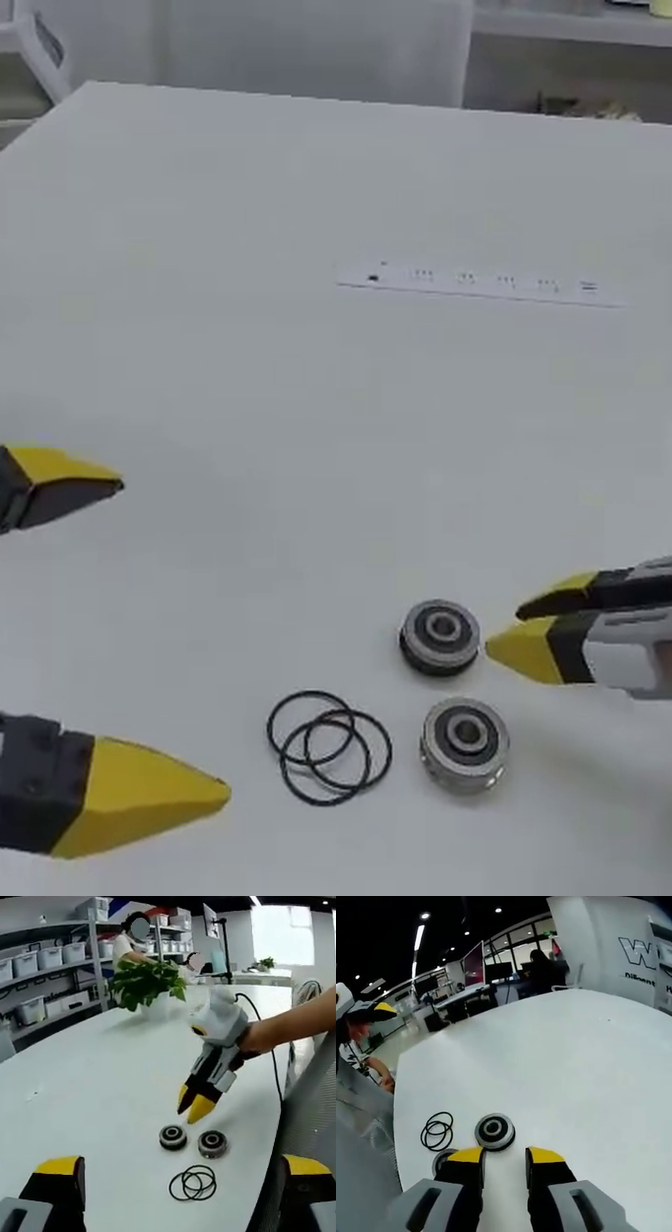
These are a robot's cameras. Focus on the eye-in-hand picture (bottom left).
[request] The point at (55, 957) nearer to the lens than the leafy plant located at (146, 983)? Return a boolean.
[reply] False
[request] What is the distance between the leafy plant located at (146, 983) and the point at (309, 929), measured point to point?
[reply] 5501 mm
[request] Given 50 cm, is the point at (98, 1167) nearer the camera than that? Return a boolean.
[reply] True
